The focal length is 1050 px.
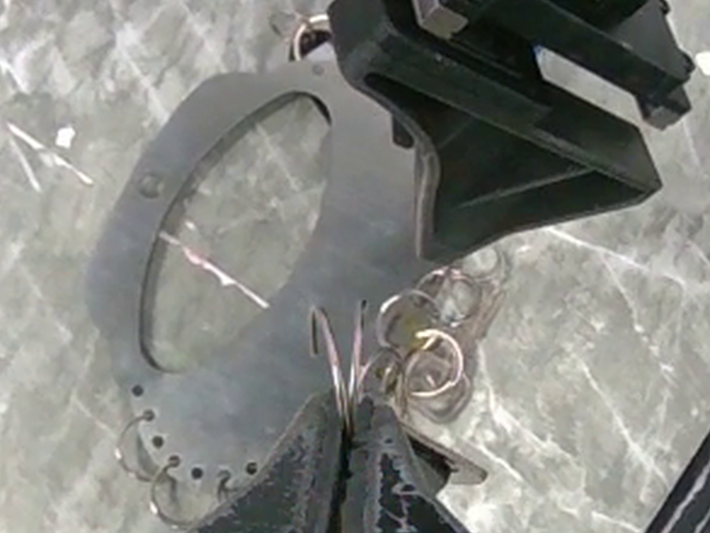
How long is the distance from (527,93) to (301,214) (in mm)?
162

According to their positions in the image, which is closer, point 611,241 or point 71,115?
point 611,241

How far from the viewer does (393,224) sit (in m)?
0.379

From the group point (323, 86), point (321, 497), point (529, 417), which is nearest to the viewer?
point (321, 497)

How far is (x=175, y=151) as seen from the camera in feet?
1.283

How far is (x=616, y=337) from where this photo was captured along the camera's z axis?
36.5 centimetres

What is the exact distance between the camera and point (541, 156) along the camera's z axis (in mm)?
271

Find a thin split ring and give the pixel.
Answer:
[340, 345]

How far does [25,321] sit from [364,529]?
30.9 cm

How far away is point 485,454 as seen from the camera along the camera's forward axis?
1.169ft

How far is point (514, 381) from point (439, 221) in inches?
3.64

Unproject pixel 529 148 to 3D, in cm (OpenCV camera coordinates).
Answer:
(4.5, -3.0, 26.9)

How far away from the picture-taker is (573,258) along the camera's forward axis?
1.226 ft

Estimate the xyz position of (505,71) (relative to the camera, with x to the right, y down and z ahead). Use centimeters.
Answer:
(3.4, -4.3, 23.2)

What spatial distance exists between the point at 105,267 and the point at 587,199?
183mm

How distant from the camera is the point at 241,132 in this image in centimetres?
39.4

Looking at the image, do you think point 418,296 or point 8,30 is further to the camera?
point 8,30

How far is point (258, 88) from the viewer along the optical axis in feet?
1.294
